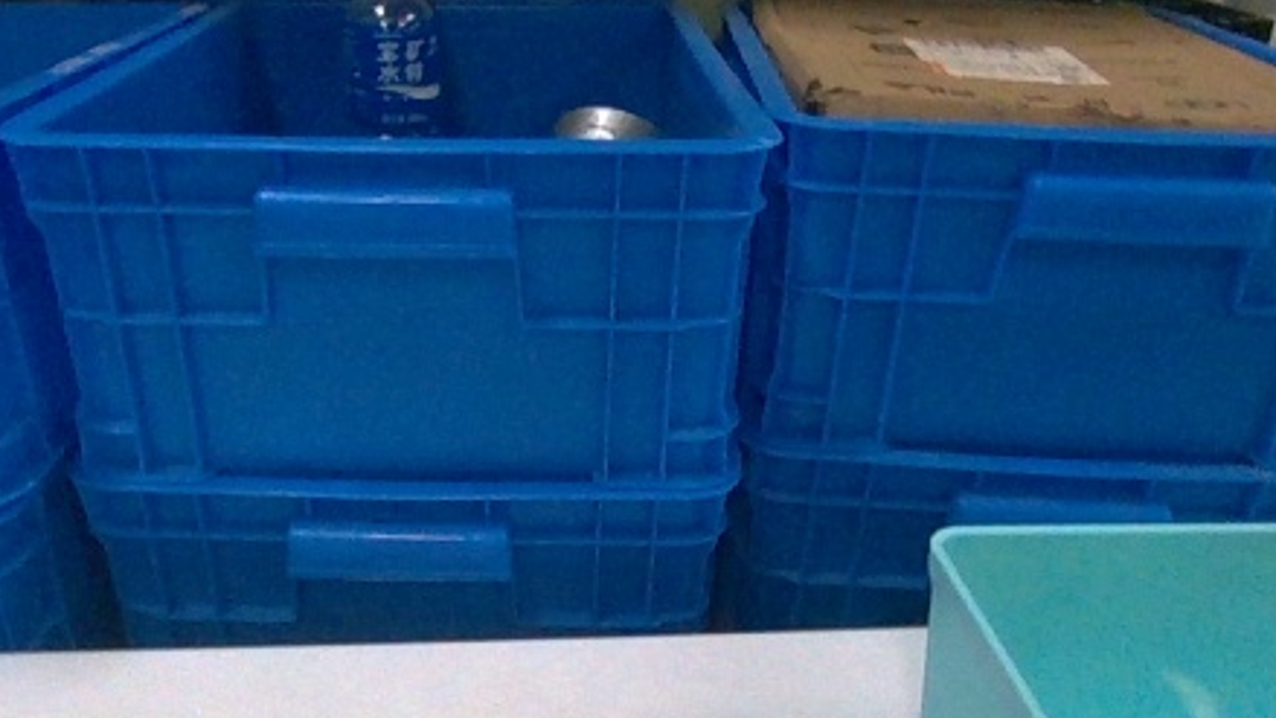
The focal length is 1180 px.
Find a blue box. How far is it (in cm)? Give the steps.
Location: (501, 300)
Opposite edges: (47, 238), (745, 238)
Span in the image = 745 - 47 = 698 px
Actual span ≈ 28.5 cm
Depth = focal length × actual span / span in the image = 1180 × 28.5 / 698 = 48.2 cm
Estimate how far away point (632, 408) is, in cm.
52.3
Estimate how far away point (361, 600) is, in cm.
57.3
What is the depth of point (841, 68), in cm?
62.8
